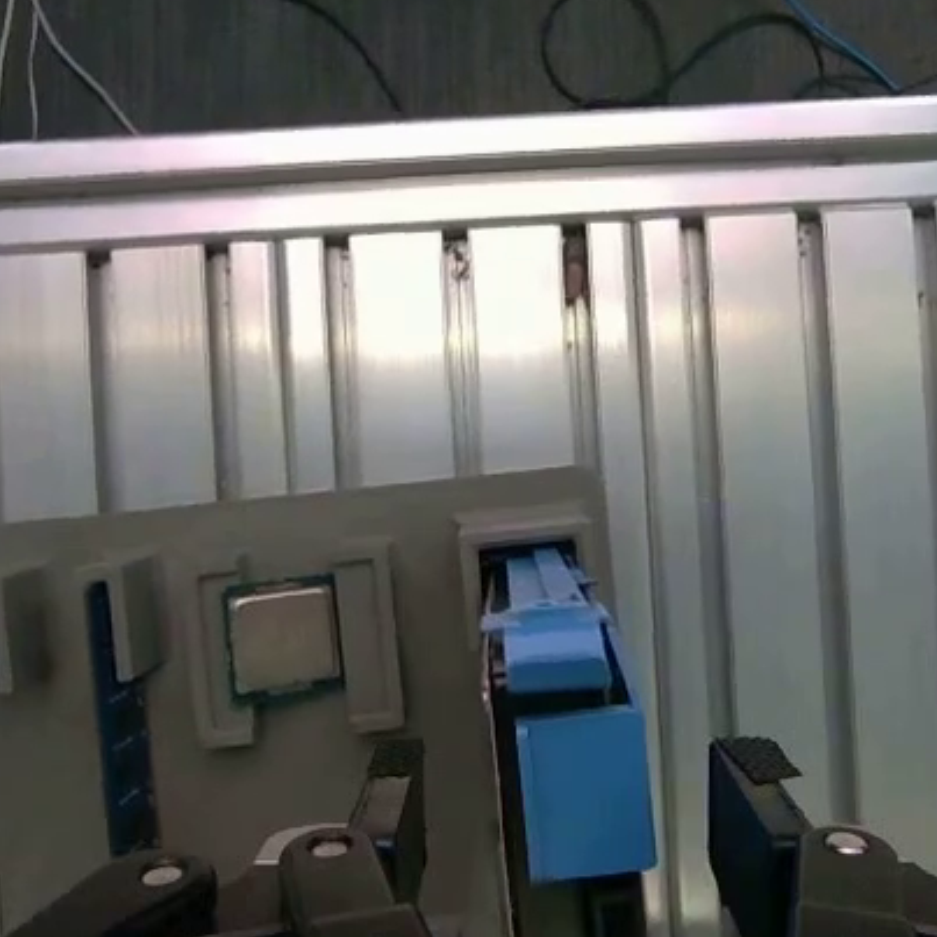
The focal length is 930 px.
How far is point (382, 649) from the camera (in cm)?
28.9
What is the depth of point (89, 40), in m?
1.15
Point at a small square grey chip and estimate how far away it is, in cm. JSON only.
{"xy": [280, 624], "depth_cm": 28.7}
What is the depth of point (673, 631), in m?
0.31
